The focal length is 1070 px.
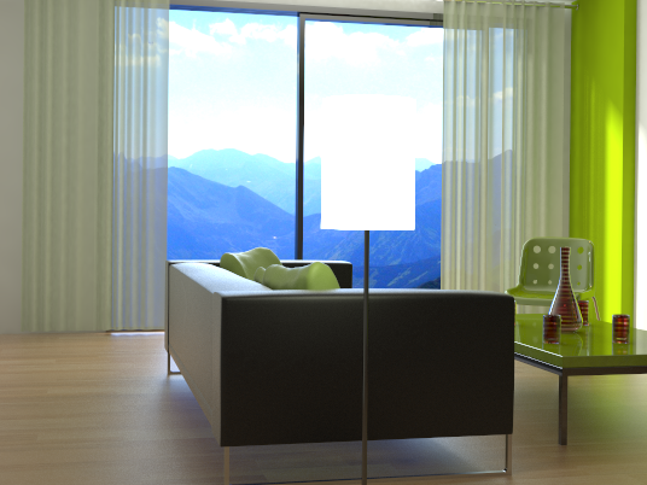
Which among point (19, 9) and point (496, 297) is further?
point (19, 9)

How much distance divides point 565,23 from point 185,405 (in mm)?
5173

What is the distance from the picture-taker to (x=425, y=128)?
14.4m

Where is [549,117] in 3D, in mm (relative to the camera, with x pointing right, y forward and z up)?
(1811, 8486, 1000)

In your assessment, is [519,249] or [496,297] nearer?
[496,297]

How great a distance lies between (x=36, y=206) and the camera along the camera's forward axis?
7.67 m

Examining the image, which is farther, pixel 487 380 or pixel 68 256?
pixel 68 256

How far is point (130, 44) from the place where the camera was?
25.5ft

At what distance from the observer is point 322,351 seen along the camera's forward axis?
138 inches

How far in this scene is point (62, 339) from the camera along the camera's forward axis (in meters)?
7.46

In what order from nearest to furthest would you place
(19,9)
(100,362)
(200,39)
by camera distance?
(100,362), (19,9), (200,39)

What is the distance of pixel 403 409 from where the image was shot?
3570mm

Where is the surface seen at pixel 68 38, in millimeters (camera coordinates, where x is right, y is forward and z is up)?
(-1827, 7698, 1467)

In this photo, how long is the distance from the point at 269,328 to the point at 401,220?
1.99ft

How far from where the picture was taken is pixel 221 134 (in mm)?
14270

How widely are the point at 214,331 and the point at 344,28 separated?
11299mm

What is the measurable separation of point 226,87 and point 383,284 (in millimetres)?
3380

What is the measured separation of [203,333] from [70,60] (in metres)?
4.27

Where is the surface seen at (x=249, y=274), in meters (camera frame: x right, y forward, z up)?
(-0.38, 5.51, -0.16)

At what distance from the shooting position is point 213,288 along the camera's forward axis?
3919mm

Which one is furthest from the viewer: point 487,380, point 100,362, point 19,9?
point 19,9

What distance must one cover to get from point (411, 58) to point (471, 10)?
6.10 metres

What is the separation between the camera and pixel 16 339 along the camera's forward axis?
7.45 m
